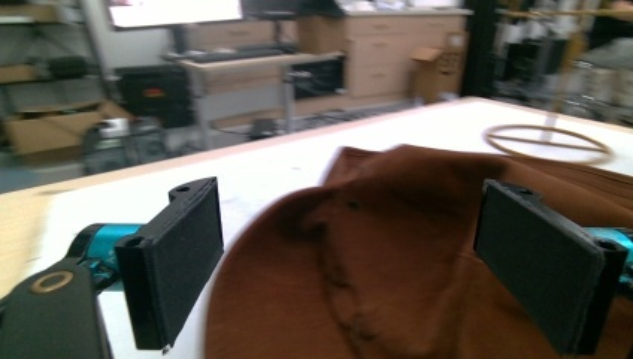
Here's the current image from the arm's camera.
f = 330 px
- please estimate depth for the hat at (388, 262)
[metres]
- 0.222 m
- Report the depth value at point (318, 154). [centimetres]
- 49.7 cm
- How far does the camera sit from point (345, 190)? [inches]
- 9.3 in
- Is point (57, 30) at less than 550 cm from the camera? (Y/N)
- Y
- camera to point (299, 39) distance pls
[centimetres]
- 170.9 cm
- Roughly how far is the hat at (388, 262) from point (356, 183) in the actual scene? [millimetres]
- 59 mm
